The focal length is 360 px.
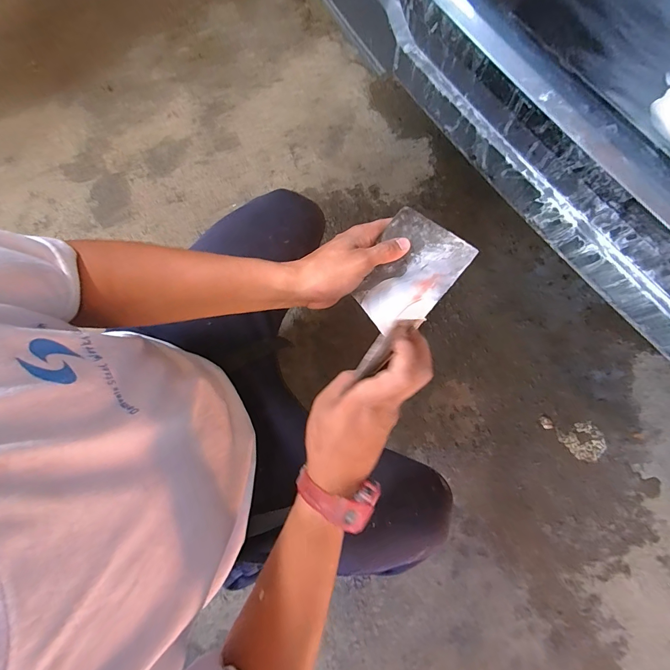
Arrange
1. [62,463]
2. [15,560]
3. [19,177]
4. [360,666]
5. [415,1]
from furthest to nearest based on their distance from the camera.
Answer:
[19,177], [360,666], [415,1], [62,463], [15,560]

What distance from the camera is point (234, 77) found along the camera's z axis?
1.05 metres

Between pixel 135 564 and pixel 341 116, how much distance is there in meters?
1.14

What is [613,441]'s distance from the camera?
2.866 feet

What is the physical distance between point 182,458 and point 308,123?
1002mm

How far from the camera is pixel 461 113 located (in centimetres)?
45.6

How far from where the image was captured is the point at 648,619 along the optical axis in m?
0.79

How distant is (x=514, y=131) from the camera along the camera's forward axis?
42.0cm

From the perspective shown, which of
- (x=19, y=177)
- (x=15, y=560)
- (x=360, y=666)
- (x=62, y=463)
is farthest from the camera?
(x=19, y=177)

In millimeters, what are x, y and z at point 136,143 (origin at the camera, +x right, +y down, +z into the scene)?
(-571, -548, 1010)

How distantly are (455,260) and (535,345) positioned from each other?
0.62 meters

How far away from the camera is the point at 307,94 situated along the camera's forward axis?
1.07 meters

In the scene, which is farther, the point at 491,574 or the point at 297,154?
the point at 297,154

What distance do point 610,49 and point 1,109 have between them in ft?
4.79

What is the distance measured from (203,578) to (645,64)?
547 mm

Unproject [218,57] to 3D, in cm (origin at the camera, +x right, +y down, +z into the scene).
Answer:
(-35.4, -83.8, 107.2)

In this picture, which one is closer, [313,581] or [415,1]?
[313,581]

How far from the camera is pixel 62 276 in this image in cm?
31.7

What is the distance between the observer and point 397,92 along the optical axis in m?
1.07

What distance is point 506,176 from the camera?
0.46 meters

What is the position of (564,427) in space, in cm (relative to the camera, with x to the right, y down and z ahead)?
(53.4, 21.7, 87.6)

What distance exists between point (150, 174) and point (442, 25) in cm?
86.3

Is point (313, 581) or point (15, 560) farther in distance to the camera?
point (313, 581)
